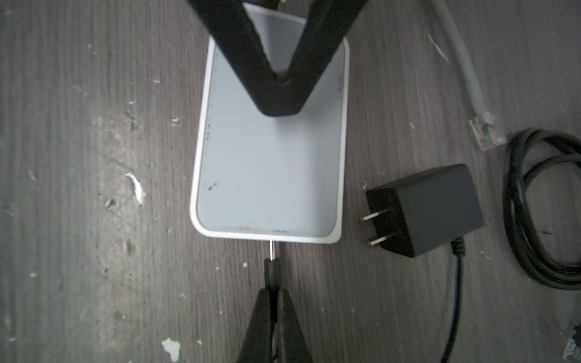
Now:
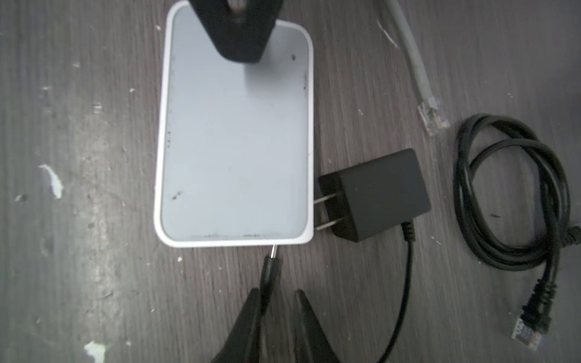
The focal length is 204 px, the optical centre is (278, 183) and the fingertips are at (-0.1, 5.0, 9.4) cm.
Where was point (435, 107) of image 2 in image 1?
[490, 123]
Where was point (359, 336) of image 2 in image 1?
[410, 347]
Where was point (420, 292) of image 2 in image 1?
[469, 306]
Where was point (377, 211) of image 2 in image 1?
[436, 228]
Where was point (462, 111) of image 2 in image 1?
[512, 124]
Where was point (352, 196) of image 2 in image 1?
[409, 213]
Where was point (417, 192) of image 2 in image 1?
[471, 209]
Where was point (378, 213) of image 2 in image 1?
[437, 229]
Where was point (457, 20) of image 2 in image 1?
[508, 32]
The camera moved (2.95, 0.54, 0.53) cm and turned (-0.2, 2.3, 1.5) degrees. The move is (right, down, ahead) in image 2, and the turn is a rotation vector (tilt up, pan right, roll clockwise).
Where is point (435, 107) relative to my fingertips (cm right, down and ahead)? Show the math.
Match in image 1: (490, 123)
Lens distortion: small
With the camera's turn undone = (490, 123) rotated by (0.2, -2.3, -1.5) degrees = (472, 119)
Parallax in x = 472 - 435 = 37 px
Pixels from centre = 472 - 278 = 194 px
Depth = (focal length * move right - pixels from centre * move ahead) / parallax = (204 * 2.95 - 194 * 0.53) / 37 = (601.8 - 102.82) / 37 = 498.98 / 37 = 13.5 cm
Right of the camera ~ 10.5 cm
Down from the camera ~ -4.7 cm
Offset = (right, down, depth) - fingertips = (10.5, -4.7, 13.5) - (-0.1, 5.0, 9.4) = (10.6, -9.7, 4.1) cm
Between the fingers? no
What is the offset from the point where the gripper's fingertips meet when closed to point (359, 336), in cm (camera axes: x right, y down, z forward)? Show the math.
Match in image 1: (410, 347)
Lens distortion: small
With the camera's turn undone = (410, 347) rotated by (0.2, -2.3, -1.5) degrees = (402, 338)
Parallax in x = 402 - 359 = 43 px
Pixels from centre = 402 - 278 = 124 px
Depth = (focal length * move right - pixels from centre * move ahead) / parallax = (204 * 2.95 - 124 * 0.53) / 43 = (601.8 - 65.72) / 43 = 536.08 / 43 = 12.5 cm
Right of the camera ~ 5.0 cm
Down from the camera ~ 8.8 cm
Offset = (right, down, depth) - fingertips = (5.0, 8.8, 12.5) - (-0.1, 5.0, 9.4) = (5.1, 3.8, 3.1) cm
Between the fingers? no
